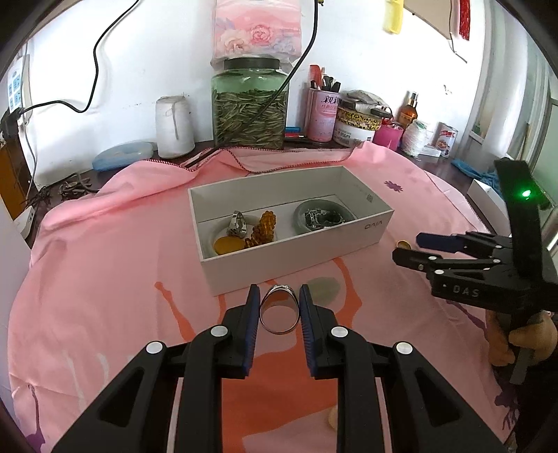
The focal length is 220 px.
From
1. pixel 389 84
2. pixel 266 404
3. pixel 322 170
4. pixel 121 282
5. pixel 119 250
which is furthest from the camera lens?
pixel 389 84

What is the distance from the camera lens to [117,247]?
18.9 centimetres

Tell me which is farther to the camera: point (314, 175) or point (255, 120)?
point (255, 120)

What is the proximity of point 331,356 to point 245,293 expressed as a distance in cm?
11.3

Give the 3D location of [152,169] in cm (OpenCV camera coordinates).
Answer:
(-16.3, -8.7, 23.2)

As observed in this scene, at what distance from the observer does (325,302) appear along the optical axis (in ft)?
0.56

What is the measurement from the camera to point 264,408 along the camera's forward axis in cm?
10.8

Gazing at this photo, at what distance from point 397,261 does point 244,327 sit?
16.7cm

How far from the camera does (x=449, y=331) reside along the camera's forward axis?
146 mm

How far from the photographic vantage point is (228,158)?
0.29 meters

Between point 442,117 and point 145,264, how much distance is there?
2.981 feet

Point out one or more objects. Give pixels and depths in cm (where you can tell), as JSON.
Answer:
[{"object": "beige ring", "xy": [333, 421]}, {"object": "white box", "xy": [296, 251], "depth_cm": 16.8}, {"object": "silver ring", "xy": [279, 310]}, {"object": "pale green disc", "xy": [324, 287], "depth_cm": 18.1}, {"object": "green jar", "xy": [249, 104], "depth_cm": 26.2}]

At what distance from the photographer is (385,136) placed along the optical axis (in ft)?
1.42

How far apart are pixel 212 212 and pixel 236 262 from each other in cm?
9.3

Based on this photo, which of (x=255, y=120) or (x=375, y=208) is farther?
(x=255, y=120)

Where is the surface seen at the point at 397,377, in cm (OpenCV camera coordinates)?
(4.0, 4.8, 5.3)

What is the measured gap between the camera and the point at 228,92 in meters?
0.25

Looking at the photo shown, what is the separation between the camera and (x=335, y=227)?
0.551ft
